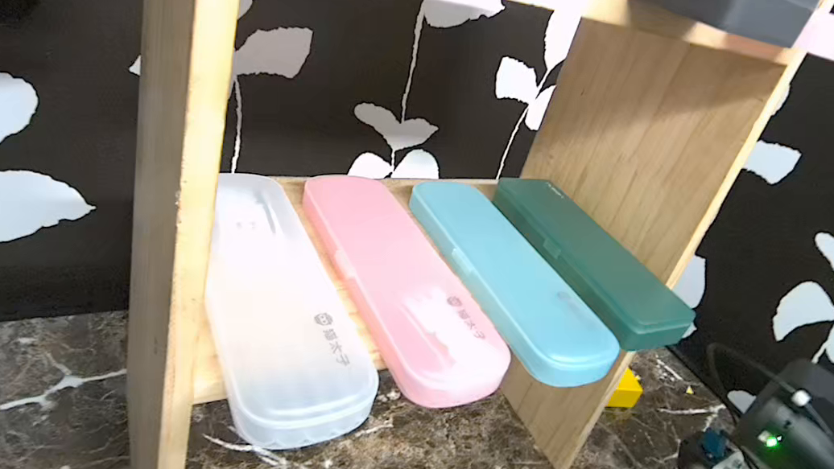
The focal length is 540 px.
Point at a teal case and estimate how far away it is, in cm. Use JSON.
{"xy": [644, 313], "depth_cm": 39.8}
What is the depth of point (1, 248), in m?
0.52
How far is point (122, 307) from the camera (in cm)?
58.6
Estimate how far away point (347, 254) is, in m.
0.37
